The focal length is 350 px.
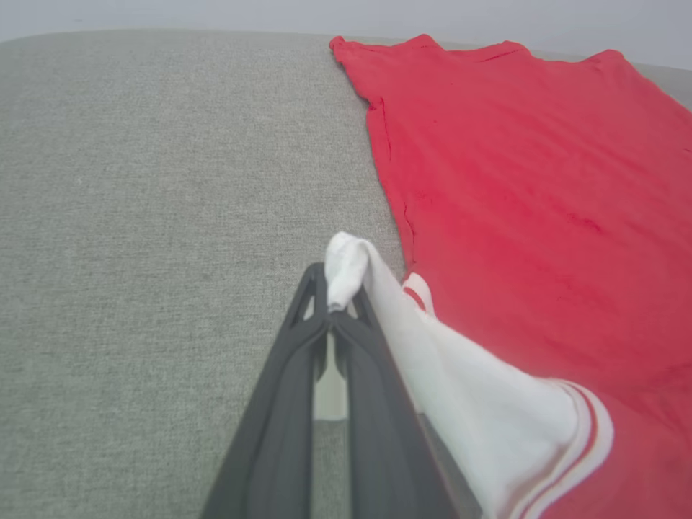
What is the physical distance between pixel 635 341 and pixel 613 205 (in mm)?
104

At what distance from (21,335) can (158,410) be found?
7.6 centimetres

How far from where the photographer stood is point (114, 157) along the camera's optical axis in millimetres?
219

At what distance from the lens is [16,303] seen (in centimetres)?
16.3

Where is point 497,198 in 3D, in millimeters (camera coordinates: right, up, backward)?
(99, 40, -231)

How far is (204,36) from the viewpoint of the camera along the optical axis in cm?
34.1

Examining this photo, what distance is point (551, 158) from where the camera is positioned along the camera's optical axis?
0.263 meters

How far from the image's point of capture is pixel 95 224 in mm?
189

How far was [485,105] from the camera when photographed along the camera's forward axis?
0.968 feet

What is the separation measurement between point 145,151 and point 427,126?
19.8cm

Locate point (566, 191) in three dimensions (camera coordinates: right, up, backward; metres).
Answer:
(0.153, 0.048, -0.243)

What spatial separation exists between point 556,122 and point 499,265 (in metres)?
0.174

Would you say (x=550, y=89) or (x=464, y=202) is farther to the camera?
(x=550, y=89)

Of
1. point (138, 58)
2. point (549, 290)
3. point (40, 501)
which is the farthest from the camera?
point (138, 58)

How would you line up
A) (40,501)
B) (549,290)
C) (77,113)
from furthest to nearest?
1. (77,113)
2. (549,290)
3. (40,501)

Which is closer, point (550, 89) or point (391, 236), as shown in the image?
point (391, 236)

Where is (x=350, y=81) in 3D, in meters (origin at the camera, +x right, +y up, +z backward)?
(0.004, 0.155, -0.300)

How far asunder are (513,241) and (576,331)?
2.33 inches

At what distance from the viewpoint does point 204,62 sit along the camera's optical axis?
301 millimetres

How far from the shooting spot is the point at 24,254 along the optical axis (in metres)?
0.176

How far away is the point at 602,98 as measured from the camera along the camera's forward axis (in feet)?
1.082

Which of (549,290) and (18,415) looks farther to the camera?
(549,290)

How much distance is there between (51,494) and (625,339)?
269 mm
